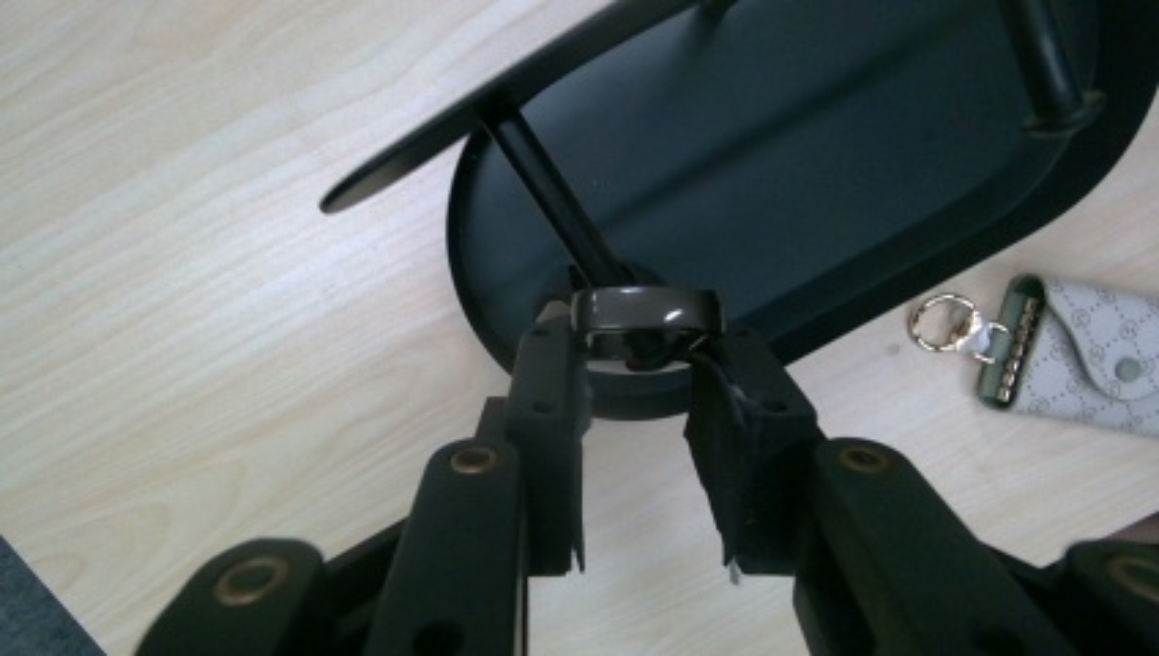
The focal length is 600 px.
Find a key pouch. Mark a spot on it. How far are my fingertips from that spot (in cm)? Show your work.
Where the fingertips would meet: pixel (630, 367), depth ~ 11.4 cm
Key pouch: pixel (1072, 373), depth ~ 26.3 cm
Ahead = object depth - fingertip depth = 26.3 - 11.4 = 14.9 cm
Right of the fingertips ~ 21.1 cm
Down from the fingertips ~ 1.2 cm
Distance = sqrt(ahead**2 + right**2 + down**2) = sqrt(14.9**2 + 21.1**2 + 1.2**2) = 25.9 cm
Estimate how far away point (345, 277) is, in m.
0.257
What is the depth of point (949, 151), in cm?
26.0
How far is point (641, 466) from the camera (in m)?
0.284
